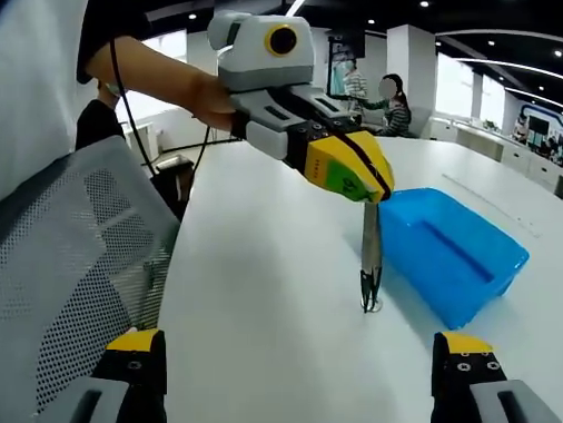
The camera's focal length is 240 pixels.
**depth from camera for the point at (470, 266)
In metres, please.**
The point at (470, 266) sits about 0.200m away.

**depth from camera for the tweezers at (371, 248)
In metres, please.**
The tweezers at (371, 248) sits about 0.137m away.

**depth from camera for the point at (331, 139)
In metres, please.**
The point at (331, 139) sits about 0.133m away.

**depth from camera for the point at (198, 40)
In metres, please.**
The point at (198, 40) sits about 3.406m away.

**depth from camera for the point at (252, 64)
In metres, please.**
The point at (252, 64) sits about 0.151m away.

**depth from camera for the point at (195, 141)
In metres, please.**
The point at (195, 141) sits about 4.308m away.

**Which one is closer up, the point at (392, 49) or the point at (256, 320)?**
That's the point at (256, 320).

